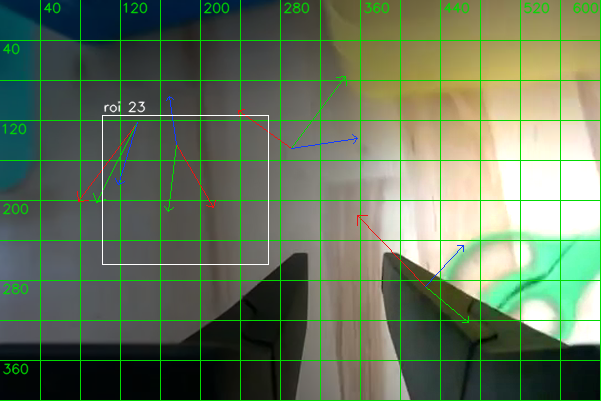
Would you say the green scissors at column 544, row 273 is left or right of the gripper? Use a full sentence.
To bring the tool in line with the green scissors at column 544, row 273, nudge it right.
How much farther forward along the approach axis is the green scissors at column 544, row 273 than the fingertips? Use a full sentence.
Ignoring sideways offset, the green scissors at column 544, row 273 are ahead of the fingertips along the gripper's pointing direction by 47 millimetres.
